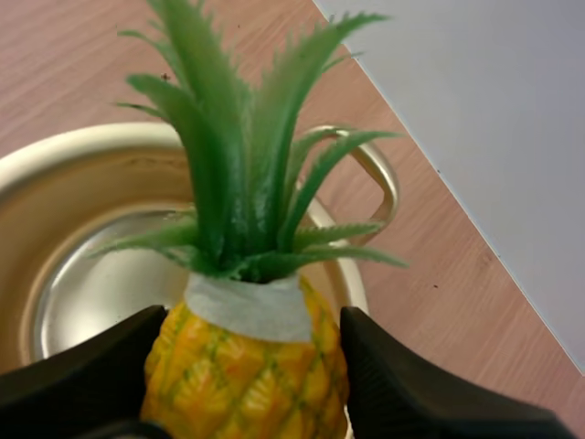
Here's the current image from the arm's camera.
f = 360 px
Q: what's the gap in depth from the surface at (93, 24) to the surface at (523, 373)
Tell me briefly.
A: About 0.068 m further away.
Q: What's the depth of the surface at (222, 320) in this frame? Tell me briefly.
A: Close to 0.083 m.
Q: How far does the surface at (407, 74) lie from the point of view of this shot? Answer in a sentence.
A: The depth is 0.236 m.
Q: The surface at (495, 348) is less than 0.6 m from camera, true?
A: yes
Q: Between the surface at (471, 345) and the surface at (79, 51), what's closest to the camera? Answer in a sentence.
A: The surface at (79, 51) is nearer the lens.
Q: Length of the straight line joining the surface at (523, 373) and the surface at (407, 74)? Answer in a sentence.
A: The distance is about 0.235 m.
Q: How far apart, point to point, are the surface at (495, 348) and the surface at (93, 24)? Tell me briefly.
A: Around 0.336 m, point to point.
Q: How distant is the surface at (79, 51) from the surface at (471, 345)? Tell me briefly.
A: About 0.310 m, straight-line.
